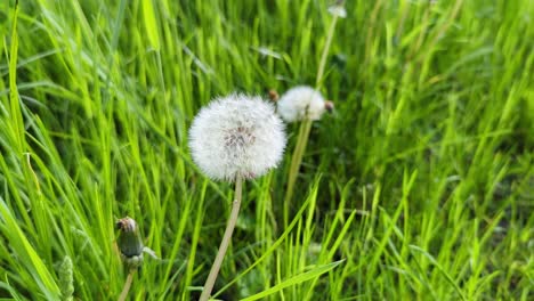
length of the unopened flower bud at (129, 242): 1 inch.
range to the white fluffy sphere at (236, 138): 17 inches.
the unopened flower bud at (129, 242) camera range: 17 inches.
